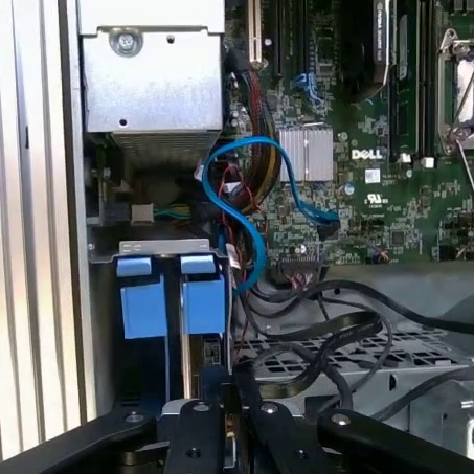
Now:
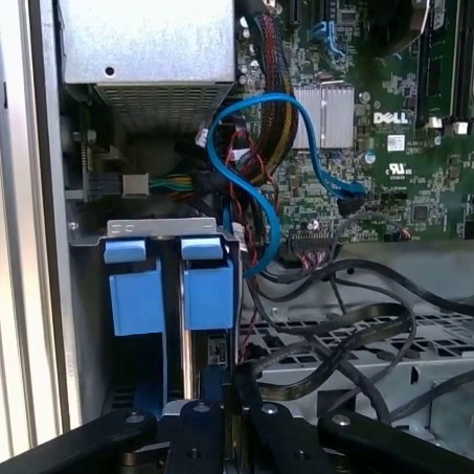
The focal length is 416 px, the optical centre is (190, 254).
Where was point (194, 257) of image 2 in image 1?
[191, 272]
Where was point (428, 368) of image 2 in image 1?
[405, 376]
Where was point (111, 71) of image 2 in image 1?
[124, 122]
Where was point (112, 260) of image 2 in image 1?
[123, 274]
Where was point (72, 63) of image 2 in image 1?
[94, 116]
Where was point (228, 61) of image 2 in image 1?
[217, 113]
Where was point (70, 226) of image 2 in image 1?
[89, 247]
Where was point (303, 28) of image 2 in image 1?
[287, 79]
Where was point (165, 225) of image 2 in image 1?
[167, 245]
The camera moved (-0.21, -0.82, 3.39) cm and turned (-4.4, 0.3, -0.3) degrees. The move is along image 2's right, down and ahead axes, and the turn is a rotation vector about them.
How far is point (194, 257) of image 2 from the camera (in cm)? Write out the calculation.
Match in image 1: (191, 272)
Lens distortion: small
Without the rotation = (191, 272) rotated by (4.4, -0.3, 0.3) degrees = (189, 240)
Shift in y = 240 - 257 = -17 px
Pixels from centre = 240 - 254 = -14 px
Depth = (focal length * move down - pixels from centre * move ahead) / shift = (416 * (-0.82) - (-14) * 3.39) / (-17) = (-341.12 - (-47.46)) / (-17) = -293.66 / (-17) = 17.3 cm
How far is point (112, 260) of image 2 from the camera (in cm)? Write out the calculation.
Match in image 1: (123, 274)
Lens distortion: small
Without the rotation = (123, 274) rotated by (4.4, -0.3, 0.3) degrees = (121, 242)
Shift in y = 242 - 260 = -18 px
Pixels from centre = 242 - 254 = -12 px
Depth = (focal length * move down - pixels from centre * move ahead) / shift = (416 * (-0.82) - (-12) * 3.39) / (-18) = (-341.12 - (-40.68)) / (-18) = -300.44 / (-18) = 16.7 cm
